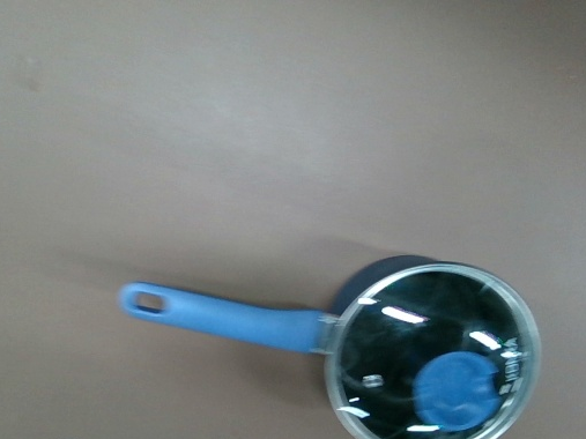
To grasp the pot handle near (289,329), what opening width is needed? Round it. Say it as you would aloud. -> Three centimetres.
What is the true length of the pot handle near (289,329), not its size in pixels? Round it. Say it as you would aloud. -> Seventeen centimetres.
depth of the pot handle near (289,329)
Round it. Say it as you would aloud. -> Thirty-six centimetres.
How far is the lid near (438,384) from me, looking through this camera? Round it. Say it as you would aloud. -> Thirty-two centimetres.
